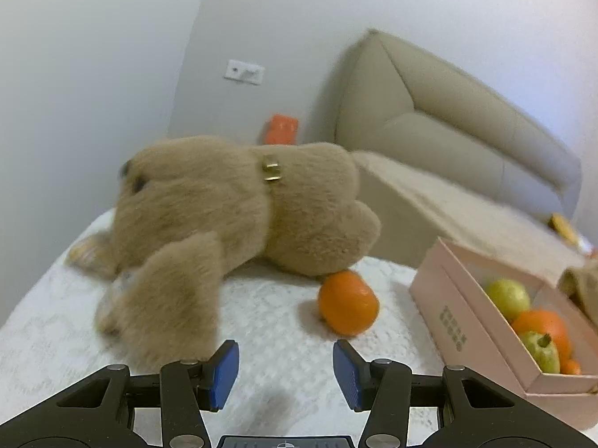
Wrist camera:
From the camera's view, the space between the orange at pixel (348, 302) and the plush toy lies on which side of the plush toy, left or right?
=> right
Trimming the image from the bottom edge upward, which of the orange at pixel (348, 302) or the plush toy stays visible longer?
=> the plush toy
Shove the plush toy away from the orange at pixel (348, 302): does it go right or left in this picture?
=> left
